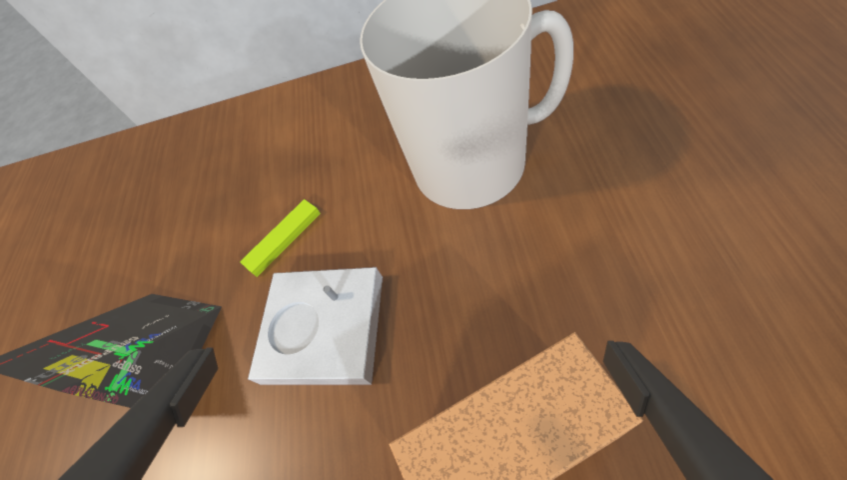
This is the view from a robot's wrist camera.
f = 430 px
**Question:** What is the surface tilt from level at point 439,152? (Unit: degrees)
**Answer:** 88

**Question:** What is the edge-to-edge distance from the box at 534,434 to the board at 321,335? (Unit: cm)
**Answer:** 4

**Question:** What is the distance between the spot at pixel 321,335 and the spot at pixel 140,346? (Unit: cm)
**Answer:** 10

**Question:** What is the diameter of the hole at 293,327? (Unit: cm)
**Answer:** 3

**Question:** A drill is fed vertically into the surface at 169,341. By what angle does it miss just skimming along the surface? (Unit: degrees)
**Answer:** 1

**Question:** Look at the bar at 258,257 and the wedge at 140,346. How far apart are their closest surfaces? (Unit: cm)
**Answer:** 3

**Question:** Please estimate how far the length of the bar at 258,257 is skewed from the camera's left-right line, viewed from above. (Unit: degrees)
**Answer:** 49

